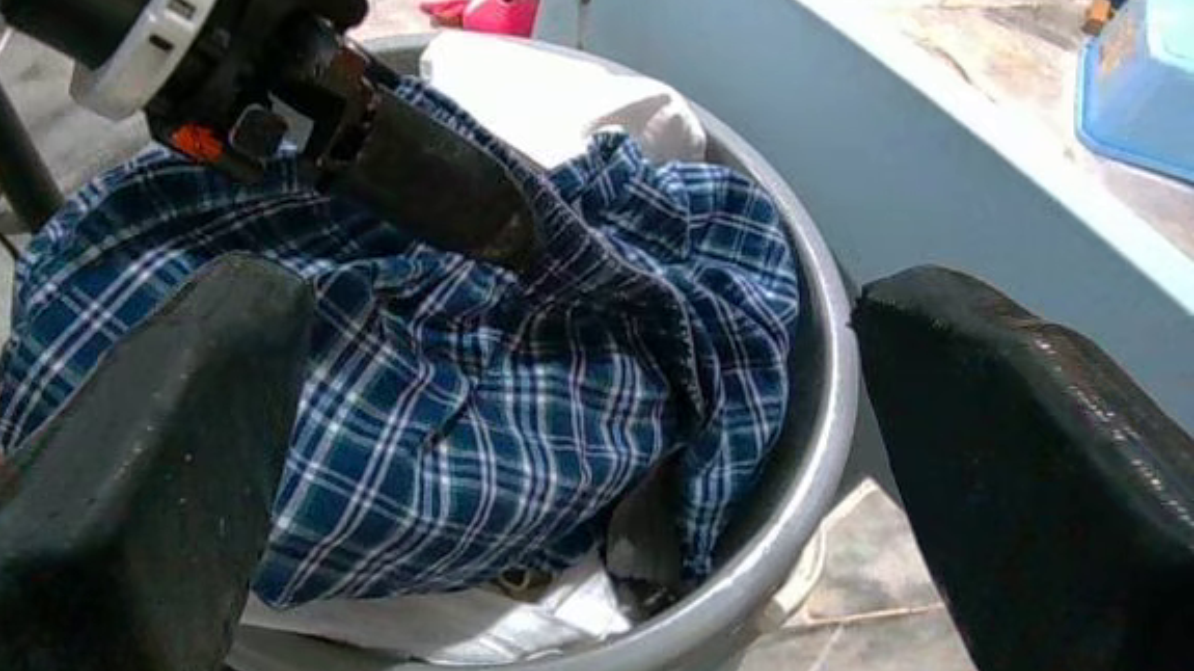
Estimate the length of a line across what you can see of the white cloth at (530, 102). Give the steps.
Actual size: about 13.4 cm
Edges: (425, 78), (704, 143)
Size in the image = sqrt((704 - 425)^2 + (143 - 78)^2) = 286 px
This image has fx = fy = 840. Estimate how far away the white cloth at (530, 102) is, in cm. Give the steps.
Depth = focal length * actual size / size in the image = 840 * 13.4 / 286 = 39.4 cm
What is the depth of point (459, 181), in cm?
24.9
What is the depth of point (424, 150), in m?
0.236
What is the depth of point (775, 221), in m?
0.357
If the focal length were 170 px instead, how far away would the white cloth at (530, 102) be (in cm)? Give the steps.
Depth = focal length * actual size / size in the image = 170 * 13.4 / 286 = 8.0 cm
